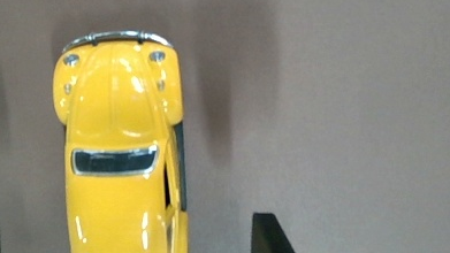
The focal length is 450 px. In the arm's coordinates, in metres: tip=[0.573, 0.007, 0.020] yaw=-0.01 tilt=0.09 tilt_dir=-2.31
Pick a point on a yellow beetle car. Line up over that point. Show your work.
Yellow beetle car: at (122, 181)
Spot straight below the gripper: (130, 223)
Error right in the image ~ 0.000 m
Error up in the image ~ 0.022 m
Image right, in the arm's axes = (cos(yaw), sin(yaw)) = (cos(-0.01), sin(-0.01)) = (1.000, -0.010)
Image up, in the arm's axes = (-sin(yaw), cos(yaw)) = (0.010, 1.000)
Move = error right * image right + error up * image up = 0.000 * (1.000, -0.010) + 0.022 * (0.010, 1.000) = (0.000, 0.022) m
Target = tip + move = (0.573, 0.007) + (0.000, 0.022) = (0.573, 0.029) m
Distance to move = sqrt(0.000**2 + 0.022**2) = 0.022 m
Lined up to begin with (within 0.02 m)? 0.022 >= 0.02, so no
